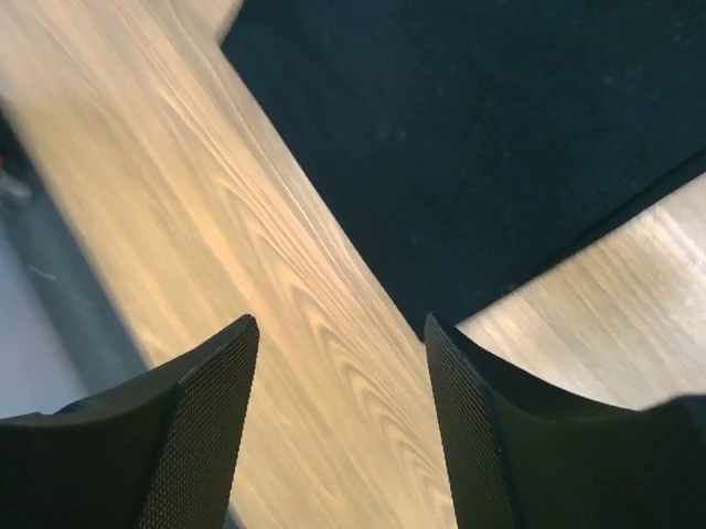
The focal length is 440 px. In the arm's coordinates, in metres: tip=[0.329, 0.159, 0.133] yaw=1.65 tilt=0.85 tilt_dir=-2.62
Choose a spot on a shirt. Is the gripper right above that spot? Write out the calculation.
Shirt: at (496, 143)
Going straight down, the gripper lands at: (432, 277)
Gap right in the picture ≈ 0.035 m
Gap up in the picture ≈ 0.071 m
Picture right, in the arm's axes = (cos(yaw), sin(yaw)) = (cos(1.65), sin(1.65)) = (-0.079, 0.997)
Picture up, in the arm's axes = (-sin(yaw), cos(yaw)) = (-0.997, -0.079)
Move = gap right · picture right + gap up · picture up = 0.035 · (-0.079, 0.997) + 0.071 · (-0.997, -0.079) = (-0.074, 0.029) m
New position = tip + move = (0.329, 0.159) + (-0.074, 0.029) = (0.255, 0.188) m
Length of the move = √((-0.074)² + 0.029²) = 0.079 m
Lined up (within 0.02 m)? 0.079 ≥ 0.02, so no
